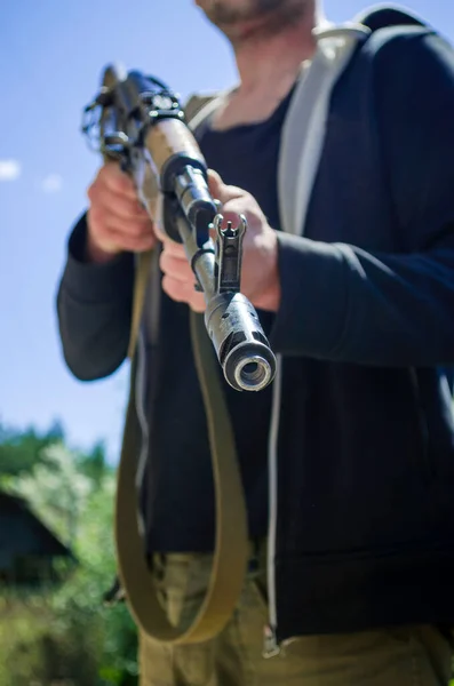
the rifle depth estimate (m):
1.48
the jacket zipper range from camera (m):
1.60
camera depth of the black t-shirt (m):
1.74
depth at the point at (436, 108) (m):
1.67
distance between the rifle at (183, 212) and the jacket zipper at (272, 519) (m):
0.39
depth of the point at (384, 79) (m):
1.73
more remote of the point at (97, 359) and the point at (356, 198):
point at (97, 359)
